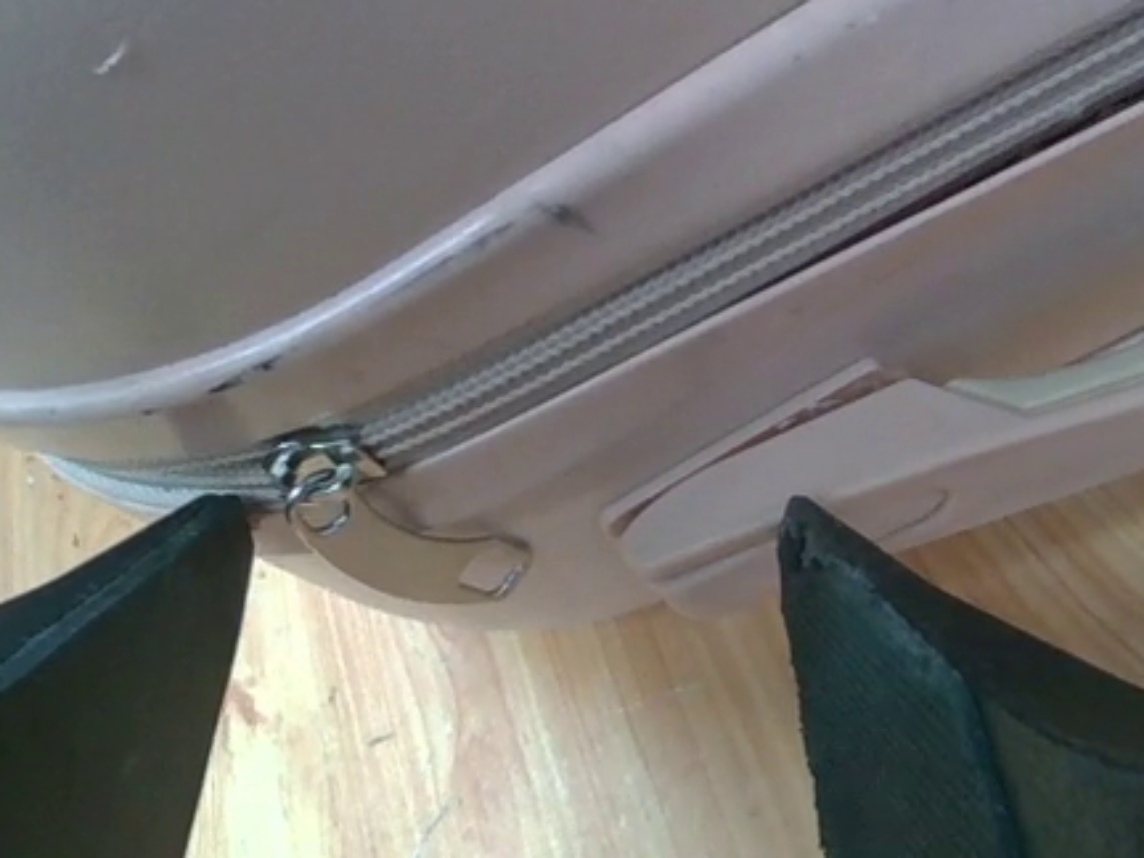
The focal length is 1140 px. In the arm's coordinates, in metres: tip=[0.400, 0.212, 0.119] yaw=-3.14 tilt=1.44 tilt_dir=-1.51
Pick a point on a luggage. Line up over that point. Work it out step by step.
Luggage: pixel (515, 154)
Spot straight below the gripper: (502, 522)
Gap right in the image ~ 0.025 m
Gap up in the image ~ 0.013 m
Image right, in the arm's axes = (cos(yaw), sin(yaw)) = (cos(-3.14), sin(-3.14)) = (-1.000, -0.002)
Image up, in the arm's axes = (-sin(yaw), cos(yaw)) = (0.002, -1.000)
Move = gap right * image right + gap up * image up = 0.025 * (-1.000, -0.002) + 0.013 * (0.002, -1.000) = (-0.025, -0.013) m
Goal = tip + move = (0.400, 0.212) + (-0.025, -0.013) = (0.375, 0.199) m
Distance to move = sqrt((-0.025)**2 + (-0.013)**2) = 0.028 m
Lined up before moving (within 0.02 m)? 0.028 >= 0.02, so no
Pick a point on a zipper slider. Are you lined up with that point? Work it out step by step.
Zipper slider: pixel (414, 565)
Spot straight below the gripper: (502, 522)
Gap right in the image ~ -0.015 m
Gap up in the image ~ -0.003 m
Image right, in the arm's axes = (cos(yaw), sin(yaw)) = (cos(-3.14), sin(-3.14)) = (-1.000, -0.002)
Image up, in the arm's axes = (-sin(yaw), cos(yaw)) = (0.002, -1.000)
Move = gap right * image right + gap up * image up = -0.015 * (-1.000, -0.002) + (-0.003) * (0.002, -1.000) = (0.015, 0.003) m
Goal = tip + move = (0.400, 0.212) + (0.015, 0.003) = (0.415, 0.215) m
Distance to move = sqrt(0.015**2 + 0.003**2) = 0.015 m
Lined up (within 0.02 m)? 0.015 < 0.02, so yes
